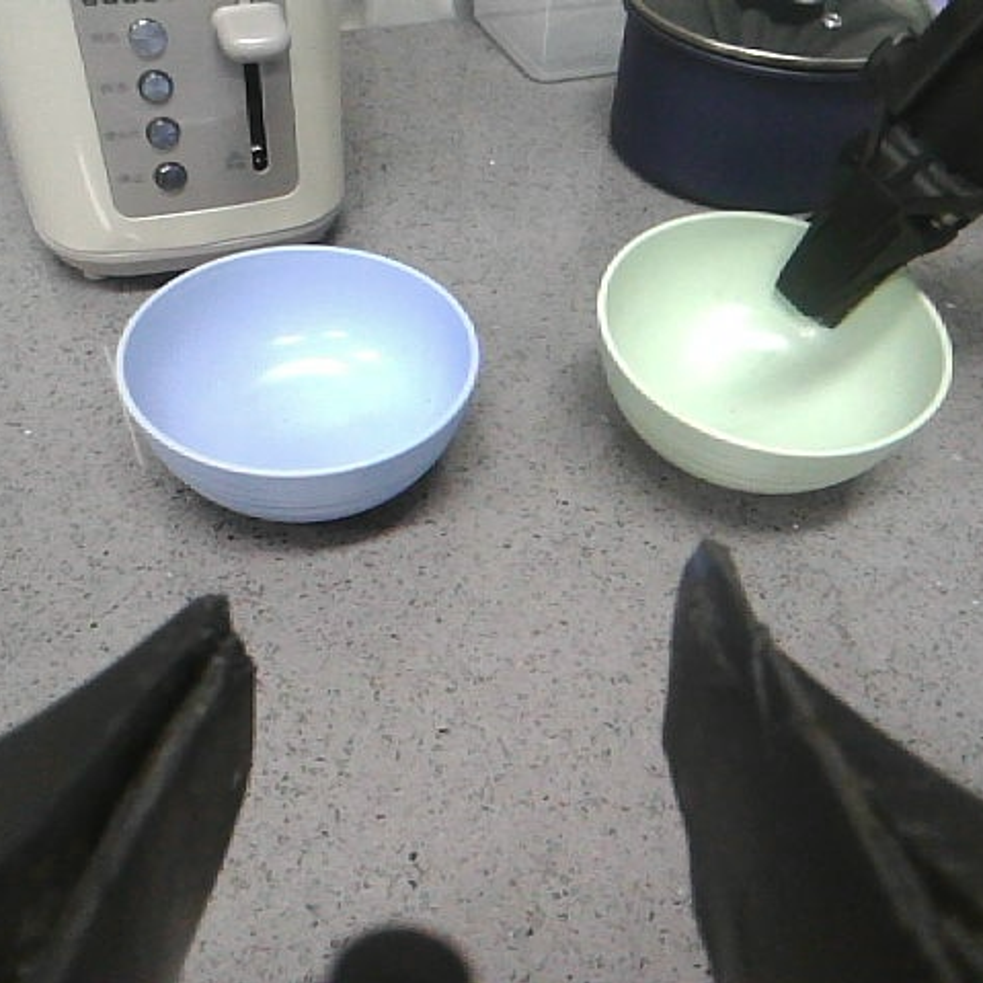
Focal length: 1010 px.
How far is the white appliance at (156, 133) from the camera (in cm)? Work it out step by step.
True span ≈ 14.2 cm
Edges: (10, 139), (340, 126)
Span in pixels = √((340 - 10)² + (139 - 126)²) = 330 px
Depth = focal length · true span / span in pixels = 1010 · 14.2 / 330 = 43.5 cm
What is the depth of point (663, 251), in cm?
43.1
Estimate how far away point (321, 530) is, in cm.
39.1
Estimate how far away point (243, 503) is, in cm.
35.4
